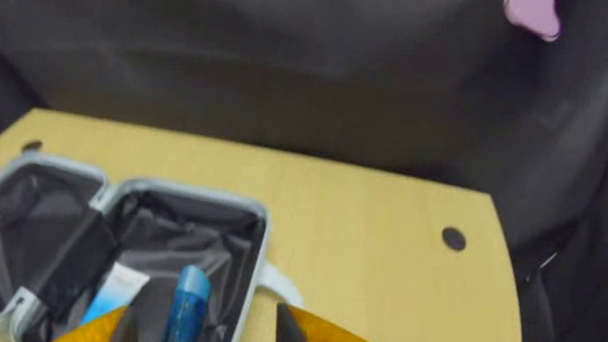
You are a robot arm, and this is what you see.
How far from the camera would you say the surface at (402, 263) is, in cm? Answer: ~54 centimeters
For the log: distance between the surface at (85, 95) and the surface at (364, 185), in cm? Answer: ~56 centimeters
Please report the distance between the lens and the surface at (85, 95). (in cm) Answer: ~64 centimeters
